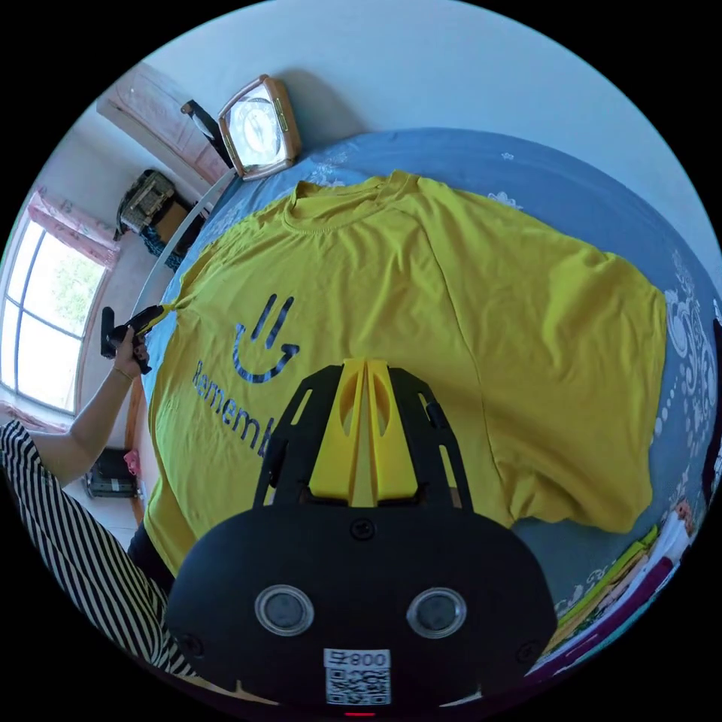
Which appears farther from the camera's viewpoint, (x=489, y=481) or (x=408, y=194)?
(x=408, y=194)

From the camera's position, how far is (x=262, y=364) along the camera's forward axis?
0.28 metres

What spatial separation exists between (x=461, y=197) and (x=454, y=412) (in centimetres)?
28.9

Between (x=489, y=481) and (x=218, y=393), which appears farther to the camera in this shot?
(x=218, y=393)

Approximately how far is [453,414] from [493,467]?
0.208 feet

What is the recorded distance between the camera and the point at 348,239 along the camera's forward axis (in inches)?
10.97

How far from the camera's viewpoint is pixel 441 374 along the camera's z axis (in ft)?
0.63

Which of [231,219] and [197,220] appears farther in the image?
[197,220]

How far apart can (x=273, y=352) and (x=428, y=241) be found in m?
0.26

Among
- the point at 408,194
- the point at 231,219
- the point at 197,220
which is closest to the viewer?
the point at 408,194

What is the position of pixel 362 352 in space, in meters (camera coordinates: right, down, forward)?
(0.001, -0.017, 0.230)

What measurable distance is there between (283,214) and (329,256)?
0.729 feet

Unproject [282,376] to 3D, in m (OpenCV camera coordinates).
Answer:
(-0.104, 0.012, 0.265)

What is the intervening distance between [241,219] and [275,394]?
0.62 metres

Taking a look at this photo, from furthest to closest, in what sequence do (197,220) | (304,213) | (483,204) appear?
1. (197,220)
2. (304,213)
3. (483,204)

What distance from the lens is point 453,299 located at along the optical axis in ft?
0.67

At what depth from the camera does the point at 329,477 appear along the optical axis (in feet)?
0.20

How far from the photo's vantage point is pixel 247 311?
0.33 m

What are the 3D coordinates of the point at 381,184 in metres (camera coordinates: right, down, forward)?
(0.036, -0.316, 0.282)

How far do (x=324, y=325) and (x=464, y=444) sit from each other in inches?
8.10

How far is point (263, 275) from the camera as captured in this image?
33.8 cm

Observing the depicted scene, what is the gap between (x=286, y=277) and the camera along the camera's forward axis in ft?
1.02

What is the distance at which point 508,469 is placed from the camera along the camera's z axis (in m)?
0.15
